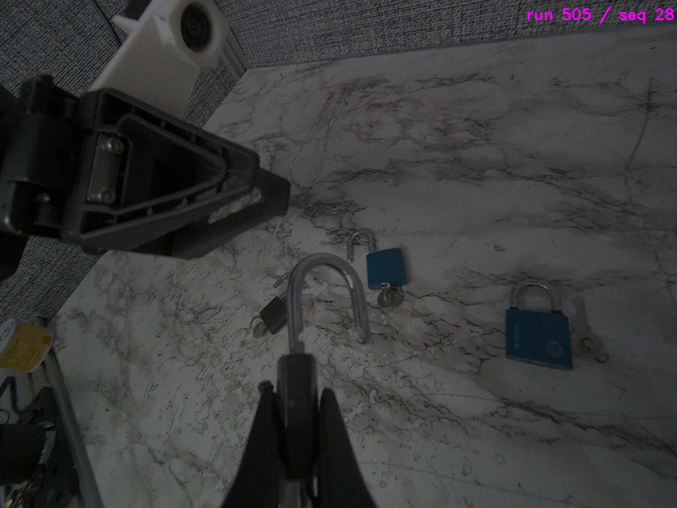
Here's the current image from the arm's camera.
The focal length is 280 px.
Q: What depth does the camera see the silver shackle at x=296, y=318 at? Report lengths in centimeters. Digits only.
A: 8.7
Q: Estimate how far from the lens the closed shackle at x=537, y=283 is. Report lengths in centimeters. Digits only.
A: 24.7
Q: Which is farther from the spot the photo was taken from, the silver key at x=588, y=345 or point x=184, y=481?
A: point x=184, y=481
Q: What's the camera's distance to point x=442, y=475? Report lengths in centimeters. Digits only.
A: 21.8
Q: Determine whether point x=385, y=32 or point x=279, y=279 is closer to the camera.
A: point x=279, y=279
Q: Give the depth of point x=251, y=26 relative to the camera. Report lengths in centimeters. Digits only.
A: 62.2
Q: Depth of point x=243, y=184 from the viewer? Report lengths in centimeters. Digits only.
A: 10.8
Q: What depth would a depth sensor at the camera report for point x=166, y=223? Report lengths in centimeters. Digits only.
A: 11.3
